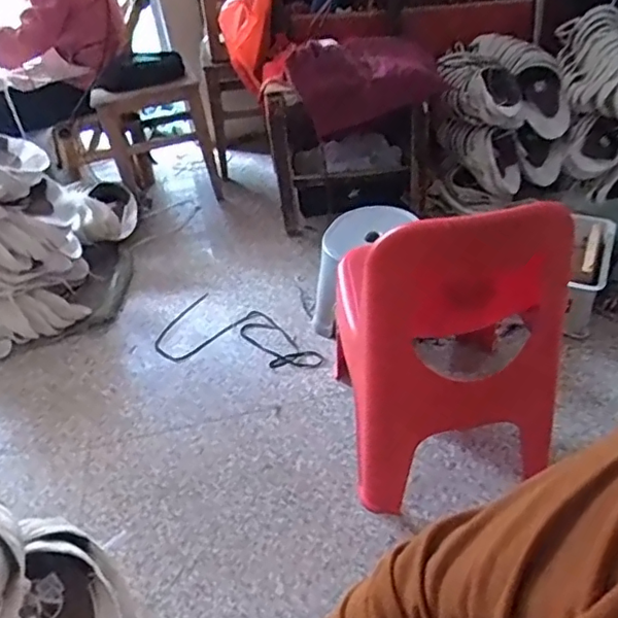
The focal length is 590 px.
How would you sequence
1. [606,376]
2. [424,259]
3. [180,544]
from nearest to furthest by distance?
[424,259] → [180,544] → [606,376]

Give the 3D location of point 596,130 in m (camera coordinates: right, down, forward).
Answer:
(0.723, -0.449, 1.479)

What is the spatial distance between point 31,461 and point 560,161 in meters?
1.453

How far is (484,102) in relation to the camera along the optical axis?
1.568m

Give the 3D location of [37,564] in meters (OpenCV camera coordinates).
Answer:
(-0.334, 0.315, 0.724)

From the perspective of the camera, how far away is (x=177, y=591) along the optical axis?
0.989 metres

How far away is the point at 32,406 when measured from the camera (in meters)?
1.356

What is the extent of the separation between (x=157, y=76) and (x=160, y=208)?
0.401 m

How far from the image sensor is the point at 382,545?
1023mm

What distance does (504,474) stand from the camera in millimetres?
1114

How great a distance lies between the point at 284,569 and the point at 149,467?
0.355m

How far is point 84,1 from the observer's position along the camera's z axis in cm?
174.4

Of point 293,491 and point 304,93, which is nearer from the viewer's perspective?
point 293,491

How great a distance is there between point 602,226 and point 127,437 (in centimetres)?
113.0

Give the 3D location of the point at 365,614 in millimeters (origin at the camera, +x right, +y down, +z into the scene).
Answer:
(37, 203, 392)

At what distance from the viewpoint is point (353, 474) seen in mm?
1125

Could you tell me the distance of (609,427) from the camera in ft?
3.853

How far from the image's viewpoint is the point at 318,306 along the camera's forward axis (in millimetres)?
1430

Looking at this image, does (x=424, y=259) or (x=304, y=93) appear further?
(x=304, y=93)

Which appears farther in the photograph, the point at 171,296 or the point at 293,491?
the point at 171,296

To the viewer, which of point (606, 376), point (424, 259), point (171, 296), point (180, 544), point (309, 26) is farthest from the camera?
point (309, 26)

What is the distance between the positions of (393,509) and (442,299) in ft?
1.373

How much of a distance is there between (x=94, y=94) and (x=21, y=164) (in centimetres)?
38.0
